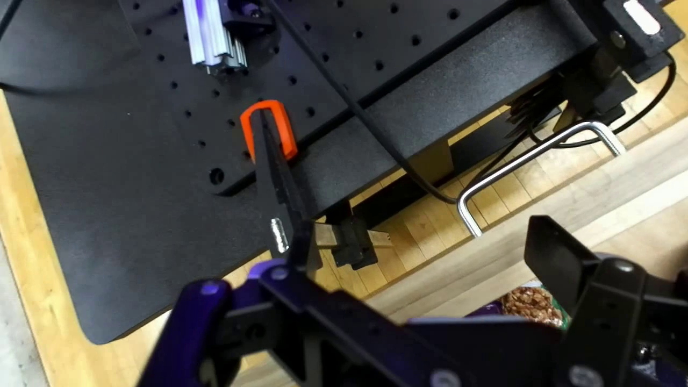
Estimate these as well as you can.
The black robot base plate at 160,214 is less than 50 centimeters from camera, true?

yes

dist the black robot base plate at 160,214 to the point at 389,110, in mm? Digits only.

180

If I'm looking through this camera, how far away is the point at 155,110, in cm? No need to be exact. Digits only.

30

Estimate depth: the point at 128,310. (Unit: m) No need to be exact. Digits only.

0.28

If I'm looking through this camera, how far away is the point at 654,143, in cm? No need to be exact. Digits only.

18

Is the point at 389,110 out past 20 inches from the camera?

no

